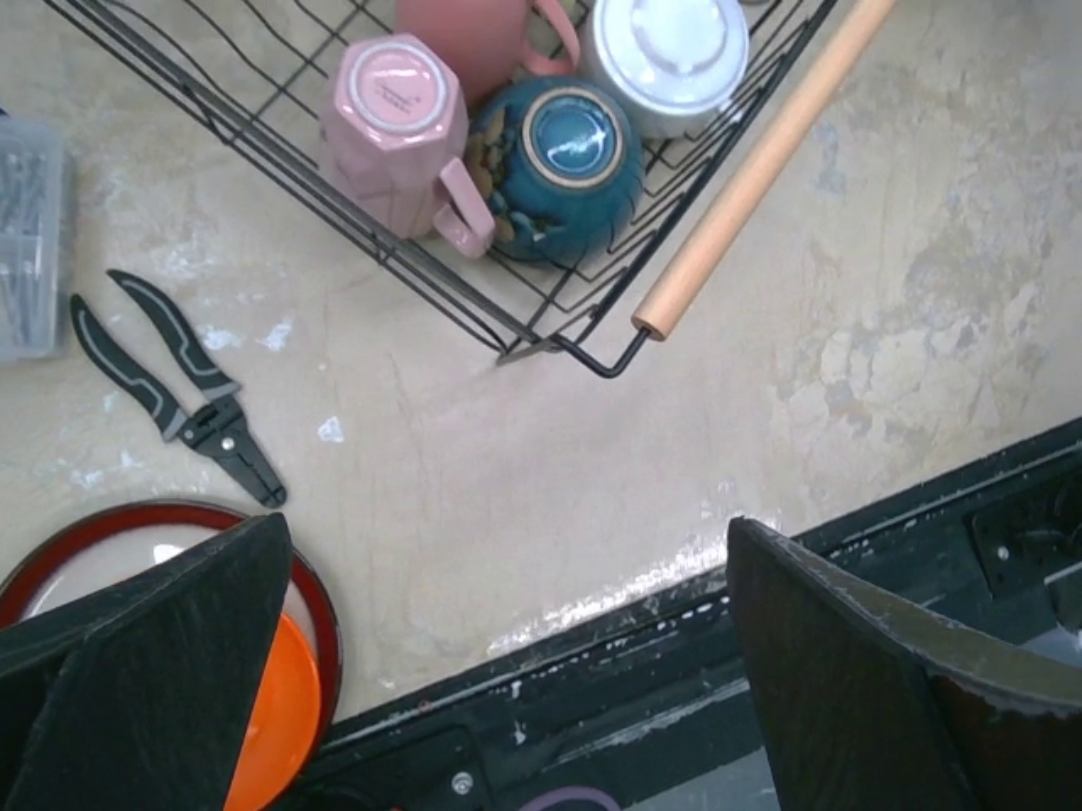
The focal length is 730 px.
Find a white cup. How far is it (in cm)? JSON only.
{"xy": [665, 46], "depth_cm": 45.4}
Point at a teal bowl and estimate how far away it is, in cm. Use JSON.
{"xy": [555, 144], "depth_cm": 42.1}
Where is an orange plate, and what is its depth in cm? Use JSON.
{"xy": [281, 734], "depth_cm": 44.0}
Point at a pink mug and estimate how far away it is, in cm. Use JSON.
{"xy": [489, 54], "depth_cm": 42.3}
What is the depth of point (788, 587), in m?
0.11
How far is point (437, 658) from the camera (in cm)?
48.2
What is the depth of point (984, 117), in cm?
60.0
